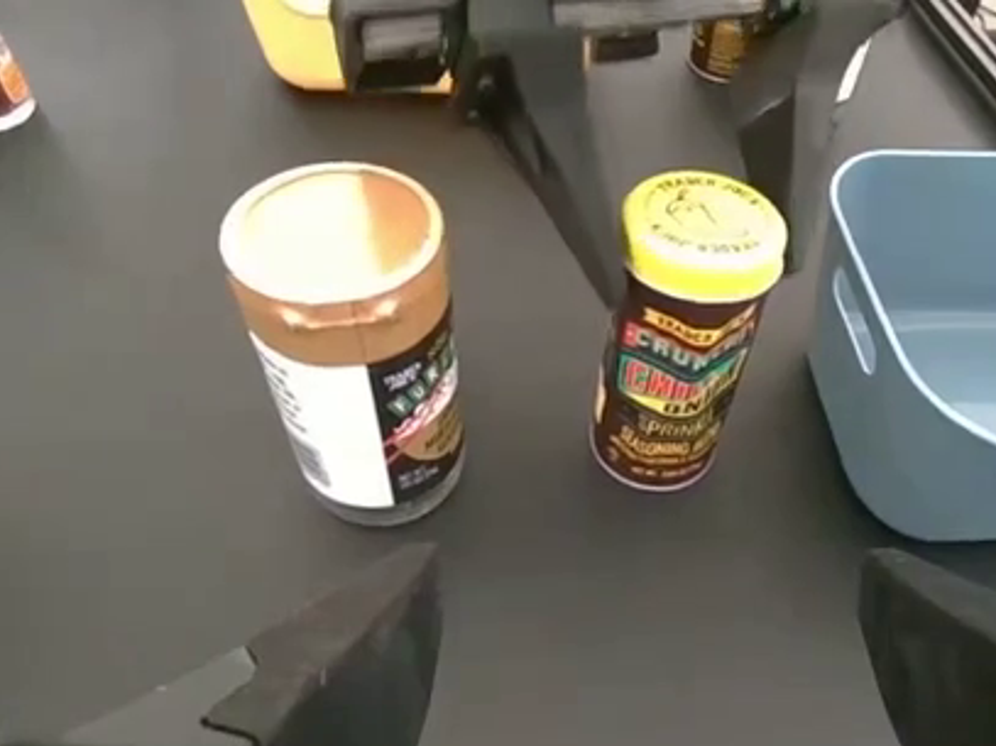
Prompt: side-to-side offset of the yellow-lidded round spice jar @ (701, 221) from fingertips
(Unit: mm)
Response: 24 mm right

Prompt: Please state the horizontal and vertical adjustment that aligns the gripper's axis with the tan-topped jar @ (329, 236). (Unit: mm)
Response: 77 mm left, then 34 mm up

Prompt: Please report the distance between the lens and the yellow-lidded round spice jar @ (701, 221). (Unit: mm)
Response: 227 mm

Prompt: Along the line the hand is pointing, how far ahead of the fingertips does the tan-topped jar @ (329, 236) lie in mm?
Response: 118 mm

